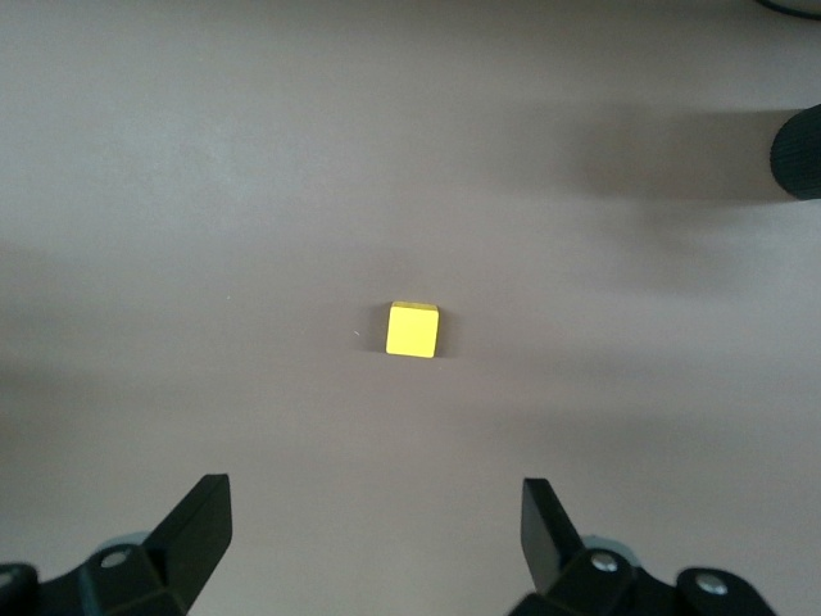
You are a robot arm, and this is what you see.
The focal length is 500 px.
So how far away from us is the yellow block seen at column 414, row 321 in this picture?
50.5 centimeters.
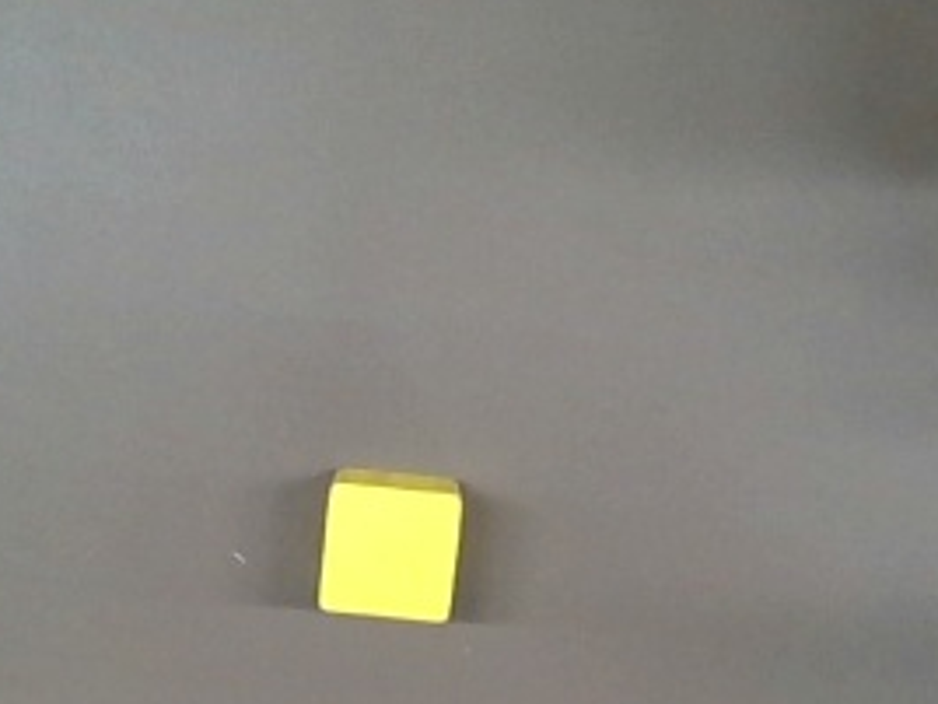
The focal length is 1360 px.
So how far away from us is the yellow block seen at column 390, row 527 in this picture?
50.2 centimeters.
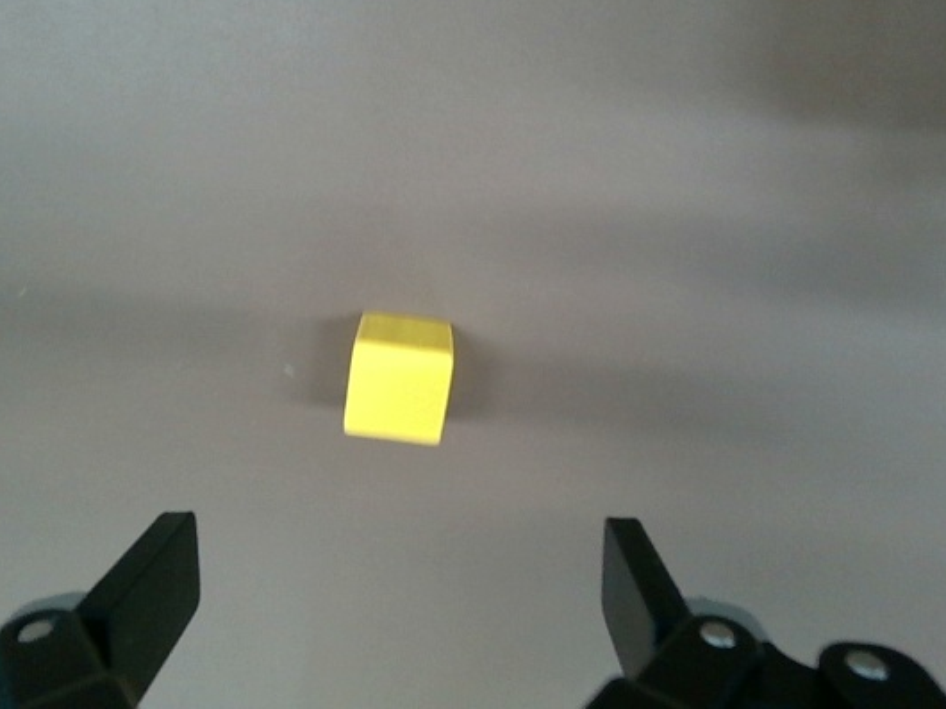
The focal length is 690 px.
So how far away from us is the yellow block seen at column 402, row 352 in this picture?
33.5 centimeters.
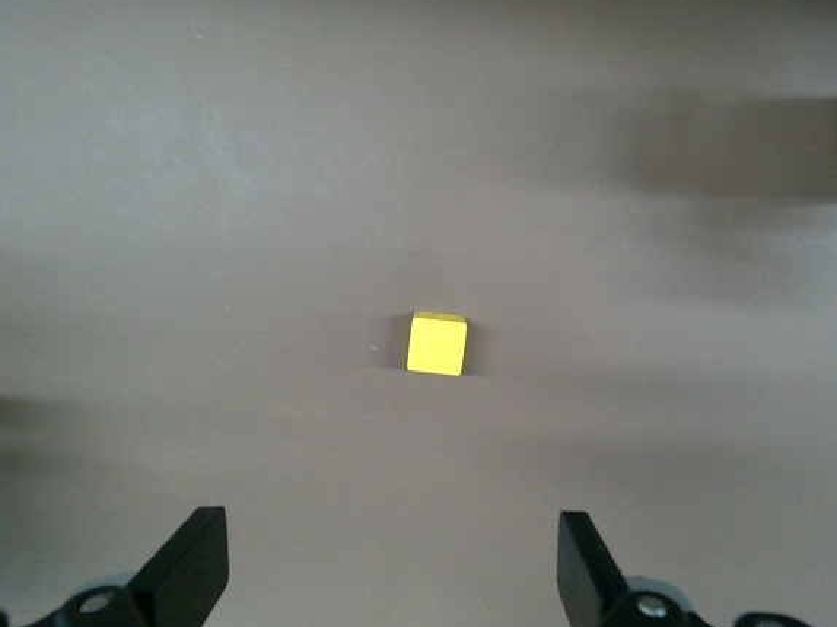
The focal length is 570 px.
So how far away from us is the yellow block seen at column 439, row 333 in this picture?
50.6 centimeters.
